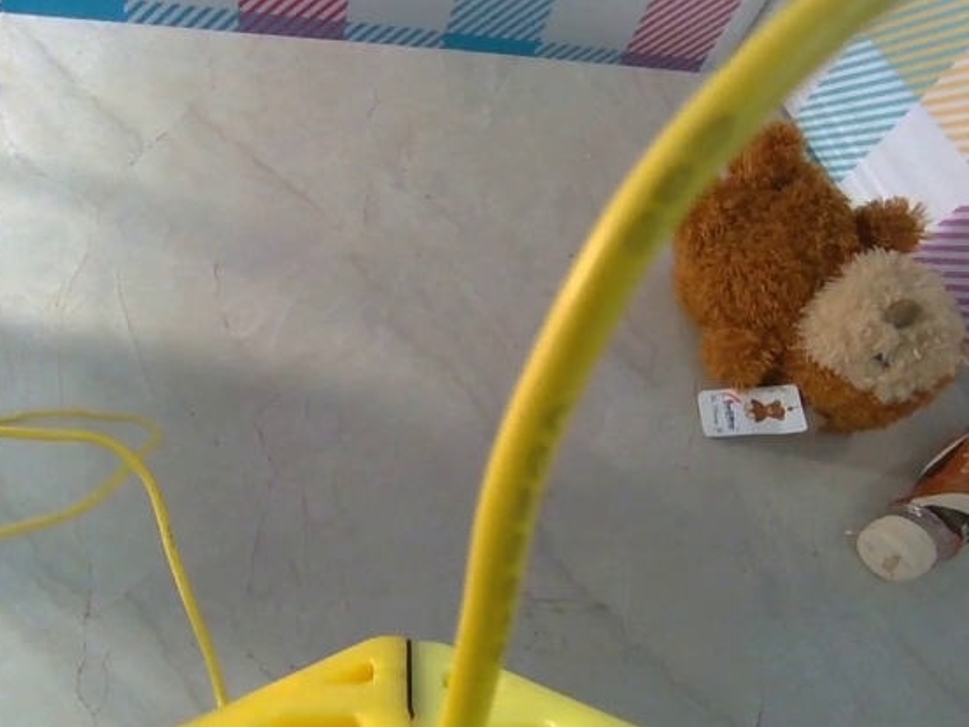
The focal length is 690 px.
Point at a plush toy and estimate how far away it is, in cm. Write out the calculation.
Pixel: (803, 291)
Opposite edges: (764, 384), (882, 200)
Span in pixels = √((882 - 764)² + (384 - 200)²) = 219 px
Real span ≈ 12.6 cm
Depth = focal length × real span / span in pixels = 690 × 12.6 / 219 = 39.7 cm
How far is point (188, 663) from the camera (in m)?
0.286
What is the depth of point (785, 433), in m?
0.414
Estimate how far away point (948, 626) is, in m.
0.368
